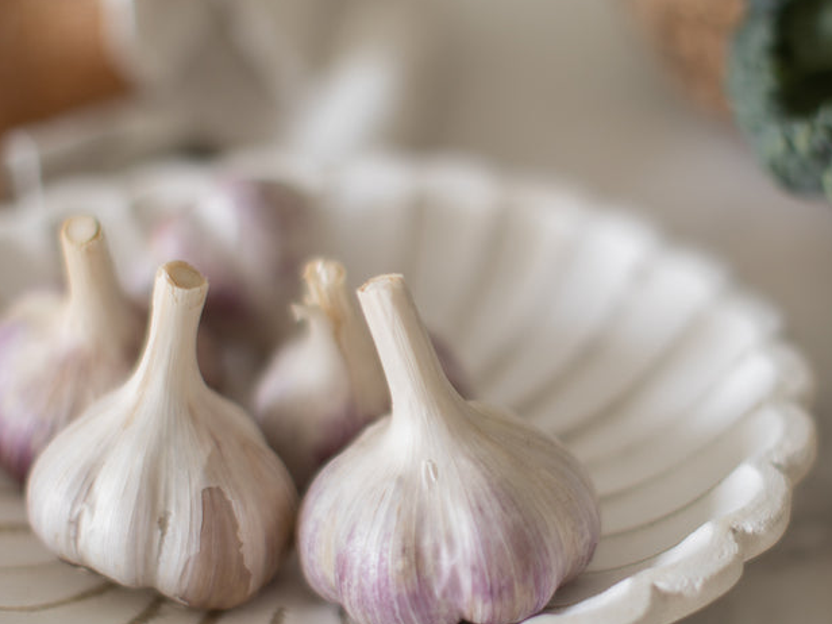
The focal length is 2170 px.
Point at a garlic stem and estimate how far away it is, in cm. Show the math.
Position in the image: (408, 355)
Edges: (376, 277), (435, 423)
Span in the image = √((435 - 376)² + (423 - 277)²) = 157 px
Actual span ≈ 2.9 cm
Depth = focal length · actual span / span in the image = 2170 · 2.9 / 157 = 40.1 cm
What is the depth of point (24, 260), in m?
0.50
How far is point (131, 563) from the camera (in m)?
0.41
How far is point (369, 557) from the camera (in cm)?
39.3
